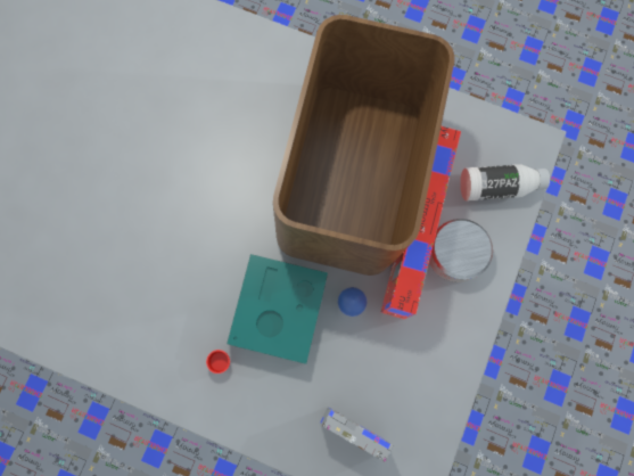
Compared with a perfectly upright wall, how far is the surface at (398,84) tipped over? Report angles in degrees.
0 deg
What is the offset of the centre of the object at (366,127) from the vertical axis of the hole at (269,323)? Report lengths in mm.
243 millimetres
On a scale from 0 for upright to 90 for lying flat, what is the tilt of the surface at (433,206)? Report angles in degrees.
90 deg
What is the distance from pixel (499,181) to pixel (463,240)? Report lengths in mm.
96 millimetres
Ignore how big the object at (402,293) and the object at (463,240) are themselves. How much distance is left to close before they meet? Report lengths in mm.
5 millimetres
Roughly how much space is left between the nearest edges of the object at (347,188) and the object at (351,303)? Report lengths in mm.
24 millimetres
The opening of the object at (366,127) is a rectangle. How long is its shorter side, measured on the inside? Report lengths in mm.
155 millimetres
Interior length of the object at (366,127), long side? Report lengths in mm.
258 millimetres
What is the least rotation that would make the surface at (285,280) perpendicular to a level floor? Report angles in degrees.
90 deg
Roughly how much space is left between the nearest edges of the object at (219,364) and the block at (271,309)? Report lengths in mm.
10 millimetres
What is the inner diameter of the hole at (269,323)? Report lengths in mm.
36 millimetres
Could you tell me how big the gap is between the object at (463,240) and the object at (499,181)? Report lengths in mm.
30 millimetres
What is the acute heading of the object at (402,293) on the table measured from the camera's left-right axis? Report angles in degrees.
74 deg
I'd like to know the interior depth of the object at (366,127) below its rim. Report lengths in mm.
170 millimetres
